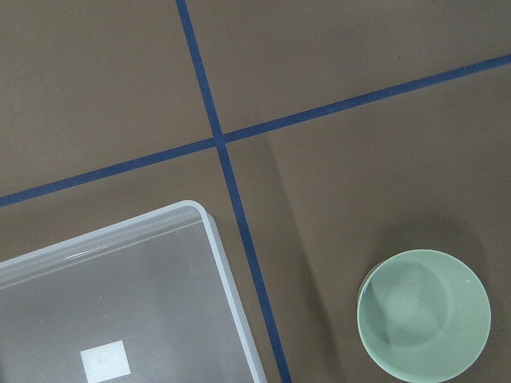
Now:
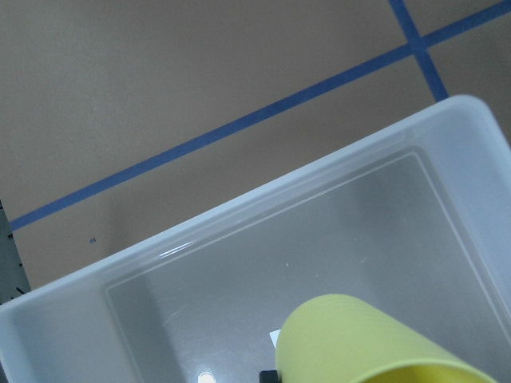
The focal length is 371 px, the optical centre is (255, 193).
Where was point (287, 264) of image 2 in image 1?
[100, 297]
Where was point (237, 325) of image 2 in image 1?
[54, 343]
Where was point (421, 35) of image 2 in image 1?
[223, 133]
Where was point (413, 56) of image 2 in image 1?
[215, 147]
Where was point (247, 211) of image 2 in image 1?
[74, 251]
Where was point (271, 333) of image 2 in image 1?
[81, 352]
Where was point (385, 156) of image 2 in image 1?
[184, 220]
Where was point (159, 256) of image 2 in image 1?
out of view
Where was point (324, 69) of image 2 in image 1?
[149, 147]
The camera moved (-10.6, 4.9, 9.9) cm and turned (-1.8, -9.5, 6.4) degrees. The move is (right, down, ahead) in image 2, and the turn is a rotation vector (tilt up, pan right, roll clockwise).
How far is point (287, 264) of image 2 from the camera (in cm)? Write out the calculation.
In image 1: (100, 297)
Lens distortion: small
Without the rotation = (100, 297) rotated by (1.8, 9.5, -6.4) degrees = (180, 292)
Parallax in x = 180 - 287 = -107 px
Pixels from centre = 180 - 255 = -75 px
Depth = (focal length * move right - pixels from centre * move ahead) / parallax = (371 * (-10.6) - (-75) * 9.9) / (-107) = (-3932.6 - (-742.5)) / (-107) = -3190.1 / (-107) = 29.8 cm
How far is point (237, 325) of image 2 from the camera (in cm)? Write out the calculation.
In image 1: (54, 343)
Lens distortion: small
Without the rotation = (54, 343) rotated by (1.8, 9.5, -6.4) degrees = (145, 337)
Parallax in x = 145 - 237 = -92 px
Pixels from centre = 145 - 255 = -110 px
Depth = (focal length * move right - pixels from centre * move ahead) / parallax = (371 * (-10.6) - (-110) * 9.9) / (-92) = (-3932.6 - (-1089)) / (-92) = -2843.6 / (-92) = 30.9 cm
